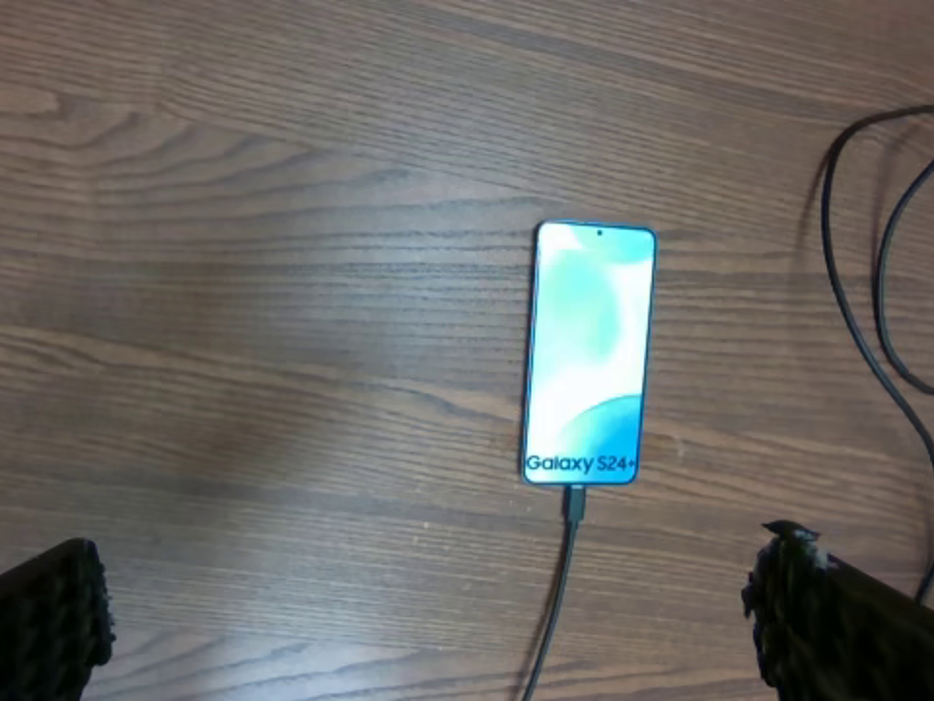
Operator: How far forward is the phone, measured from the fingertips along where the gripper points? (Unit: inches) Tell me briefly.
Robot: About 10.6 inches, forward only.
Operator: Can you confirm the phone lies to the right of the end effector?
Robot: Yes
